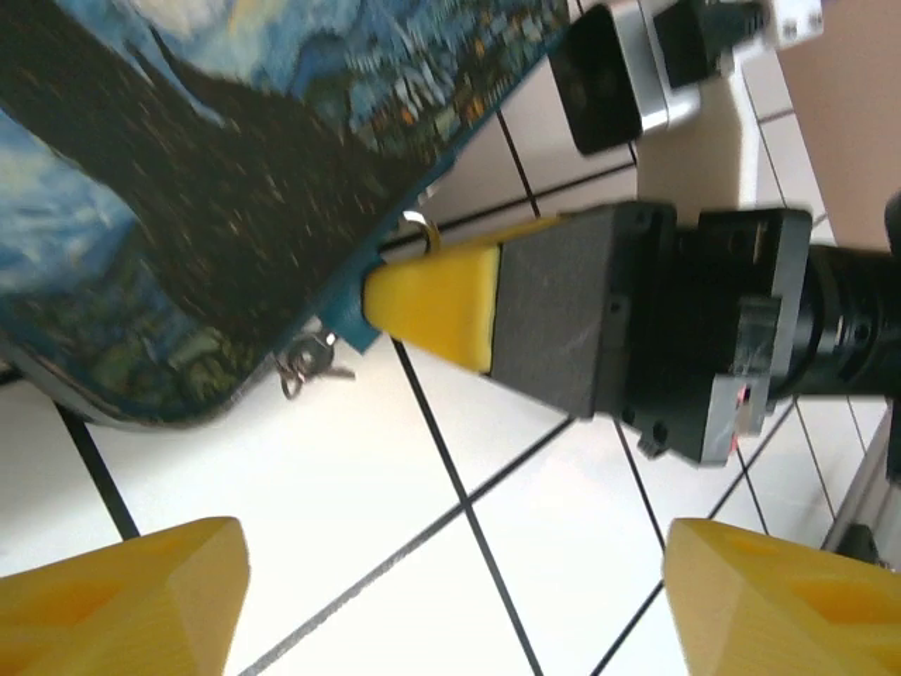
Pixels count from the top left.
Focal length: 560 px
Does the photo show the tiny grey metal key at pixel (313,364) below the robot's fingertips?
No.
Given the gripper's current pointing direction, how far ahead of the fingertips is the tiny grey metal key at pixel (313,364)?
Approximately 86mm.
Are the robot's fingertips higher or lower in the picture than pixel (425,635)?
Higher.
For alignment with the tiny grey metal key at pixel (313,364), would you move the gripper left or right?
Left.
